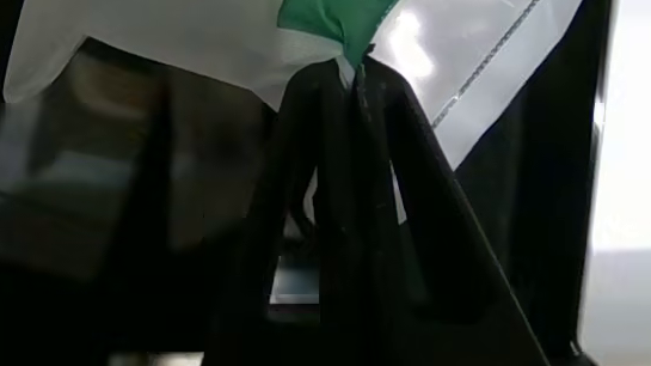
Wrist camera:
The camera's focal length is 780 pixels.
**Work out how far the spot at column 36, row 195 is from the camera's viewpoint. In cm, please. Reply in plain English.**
From where the picture was taken, the spot at column 36, row 195 is about 21.4 cm away.

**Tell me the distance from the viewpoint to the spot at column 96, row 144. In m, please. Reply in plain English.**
The depth of the spot at column 96, row 144 is 0.215 m.

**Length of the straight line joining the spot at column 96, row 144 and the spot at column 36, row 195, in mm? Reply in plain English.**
The actual distance between the spot at column 96, row 144 and the spot at column 36, row 195 is close to 22 mm.

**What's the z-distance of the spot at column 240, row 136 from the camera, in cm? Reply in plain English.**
The distance between the lens and the spot at column 240, row 136 is 22.0 cm.

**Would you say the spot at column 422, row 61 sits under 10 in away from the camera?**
yes

